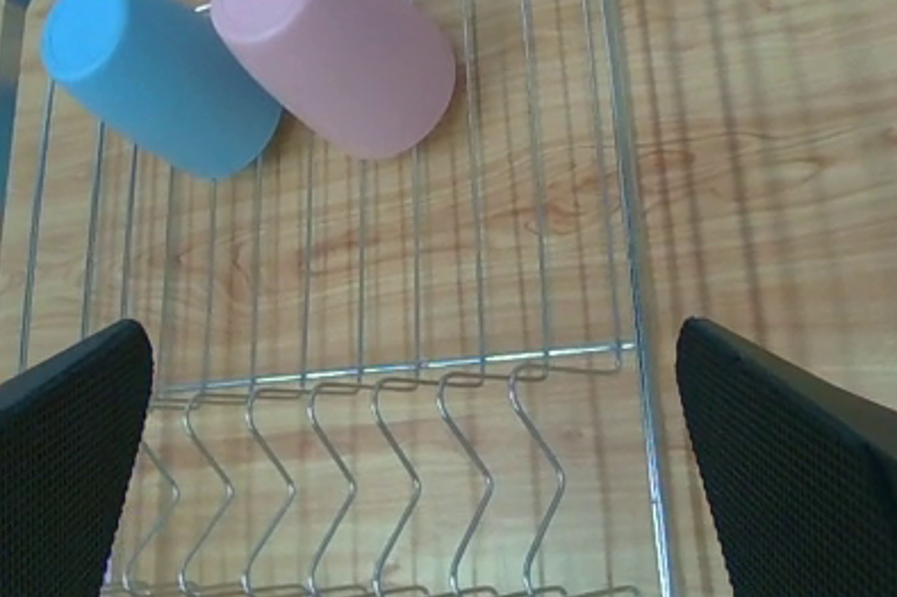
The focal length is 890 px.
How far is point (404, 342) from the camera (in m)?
0.430
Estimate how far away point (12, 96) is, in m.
0.442
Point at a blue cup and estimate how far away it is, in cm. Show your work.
Location: (135, 53)
Edges: (53, 5), (268, 143)
Size in pixels = √((268 − 53)² + (143 − 5)²) = 255 px
Real size ≈ 12.0 cm
Distance = focal length × real size ÷ size in pixels = 890 × 12.0 ÷ 255 = 41.9 cm
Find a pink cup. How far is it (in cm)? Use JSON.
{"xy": [317, 28], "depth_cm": 34.4}
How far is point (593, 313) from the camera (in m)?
0.393
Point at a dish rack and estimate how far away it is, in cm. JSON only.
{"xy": [392, 554], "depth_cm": 40.5}
